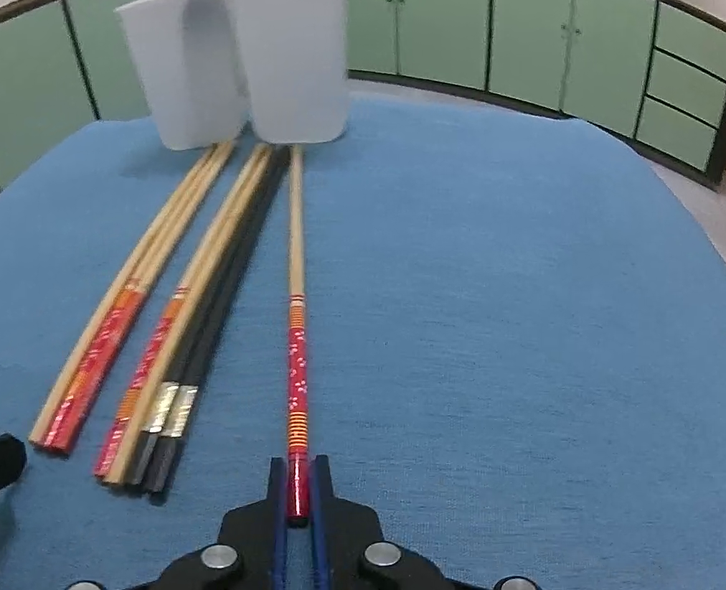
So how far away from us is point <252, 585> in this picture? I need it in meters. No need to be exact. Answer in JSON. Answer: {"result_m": 0.06}
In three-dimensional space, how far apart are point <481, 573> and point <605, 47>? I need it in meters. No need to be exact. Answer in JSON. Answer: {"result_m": 2.11}
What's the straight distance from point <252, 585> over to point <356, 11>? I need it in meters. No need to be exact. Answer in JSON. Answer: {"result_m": 2.47}
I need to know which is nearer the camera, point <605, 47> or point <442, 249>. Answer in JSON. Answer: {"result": "point <442, 249>"}
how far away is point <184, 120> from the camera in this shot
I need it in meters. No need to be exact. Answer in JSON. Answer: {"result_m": 0.28}
